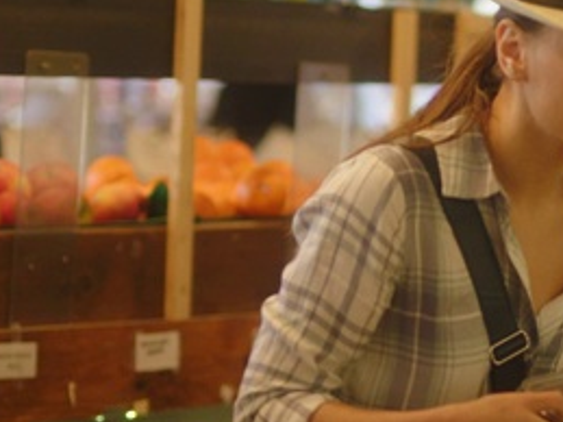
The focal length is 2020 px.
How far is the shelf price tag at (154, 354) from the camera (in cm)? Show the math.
Edges: (133, 351), (180, 351)
Actual size ≈ 9.9 cm
Size in the image = 180 - 133 = 47 px
Distance = focal length × actual size / size in the image = 2020 × 9.9 / 47 = 425.5 cm
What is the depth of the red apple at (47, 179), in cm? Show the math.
Edges: (22, 175), (78, 177)
Actual size ≈ 11.3 cm
Size in the image = √((78 - 22)² + (177 - 175)²) = 56 px
Distance = focal length × actual size / size in the image = 2020 × 11.3 / 56 = 407.6 cm
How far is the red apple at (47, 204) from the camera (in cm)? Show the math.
Edges: (19, 204), (78, 204)
Actual size ≈ 11.9 cm
Size in the image = 78 - 19 = 59 px
Distance = focal length × actual size / size in the image = 2020 × 11.9 / 59 = 407.4 cm
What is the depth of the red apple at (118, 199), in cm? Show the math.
Edges: (84, 204), (145, 197)
Actual size ≈ 12.8 cm
Size in the image = √((145 - 84)² + (204 - 197)²) = 61 px
Distance = focal length × actual size / size in the image = 2020 × 12.8 / 61 = 423.9 cm
